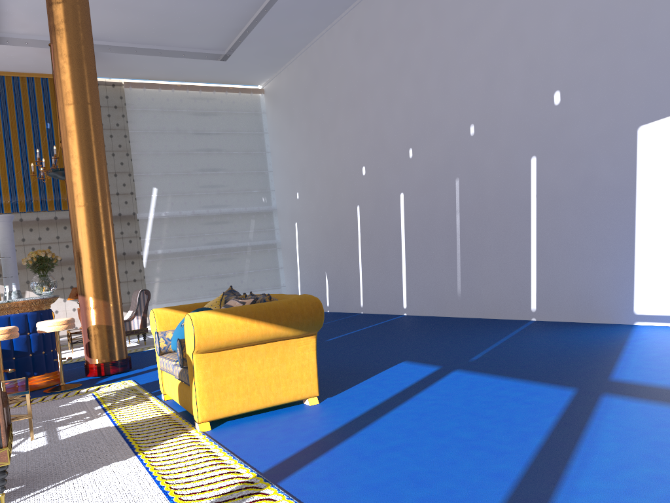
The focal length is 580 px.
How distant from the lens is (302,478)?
2932 millimetres

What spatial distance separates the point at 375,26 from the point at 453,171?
11.0ft

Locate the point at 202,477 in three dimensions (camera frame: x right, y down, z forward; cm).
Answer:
(-77, 117, 308)

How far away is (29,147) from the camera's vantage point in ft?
40.5

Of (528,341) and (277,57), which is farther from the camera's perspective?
(277,57)

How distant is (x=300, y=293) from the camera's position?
14238 millimetres

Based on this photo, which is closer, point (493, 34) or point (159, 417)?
point (159, 417)

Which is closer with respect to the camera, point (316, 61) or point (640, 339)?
point (640, 339)

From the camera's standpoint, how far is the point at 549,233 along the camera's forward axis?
24.3 feet

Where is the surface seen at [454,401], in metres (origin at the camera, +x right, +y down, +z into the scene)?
(0.75, 1.01, 4.08)

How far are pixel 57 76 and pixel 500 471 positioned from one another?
22.9 feet

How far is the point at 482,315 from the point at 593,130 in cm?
314

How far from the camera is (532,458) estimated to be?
284 cm

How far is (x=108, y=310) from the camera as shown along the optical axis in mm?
7176

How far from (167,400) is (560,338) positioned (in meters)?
4.02

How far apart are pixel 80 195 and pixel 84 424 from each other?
3.47 meters

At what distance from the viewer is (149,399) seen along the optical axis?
532 centimetres

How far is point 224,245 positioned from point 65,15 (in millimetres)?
7640

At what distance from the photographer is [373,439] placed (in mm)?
3440

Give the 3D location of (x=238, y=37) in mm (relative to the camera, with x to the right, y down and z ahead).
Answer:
(-2300, -4633, 12233)

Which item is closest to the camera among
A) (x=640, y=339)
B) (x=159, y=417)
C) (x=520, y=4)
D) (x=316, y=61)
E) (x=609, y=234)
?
(x=159, y=417)

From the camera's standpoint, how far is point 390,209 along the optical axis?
34.4 ft

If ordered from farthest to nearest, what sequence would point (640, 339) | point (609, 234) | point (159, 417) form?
point (609, 234)
point (640, 339)
point (159, 417)
